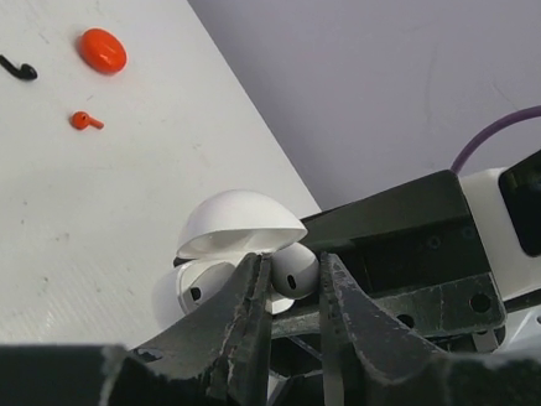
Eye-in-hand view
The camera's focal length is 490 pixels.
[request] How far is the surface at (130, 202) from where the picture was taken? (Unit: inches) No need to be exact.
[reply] Depth: 18 in.
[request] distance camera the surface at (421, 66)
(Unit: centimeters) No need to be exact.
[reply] That's 66 cm.
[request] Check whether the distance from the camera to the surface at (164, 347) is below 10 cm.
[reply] Yes.
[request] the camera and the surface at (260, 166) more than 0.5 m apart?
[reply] Yes.
